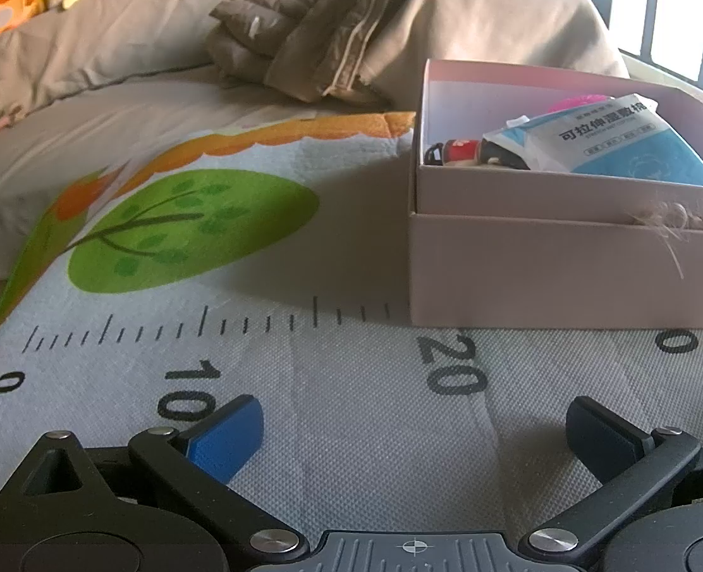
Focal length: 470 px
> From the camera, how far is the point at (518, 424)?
0.148 m
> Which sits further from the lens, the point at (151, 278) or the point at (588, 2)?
The point at (588, 2)
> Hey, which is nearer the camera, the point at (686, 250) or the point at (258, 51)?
The point at (686, 250)
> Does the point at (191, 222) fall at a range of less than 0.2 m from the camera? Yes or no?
No
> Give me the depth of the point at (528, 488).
0.128 m
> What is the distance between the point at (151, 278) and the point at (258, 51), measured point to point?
0.696 m
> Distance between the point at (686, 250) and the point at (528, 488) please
0.106 m
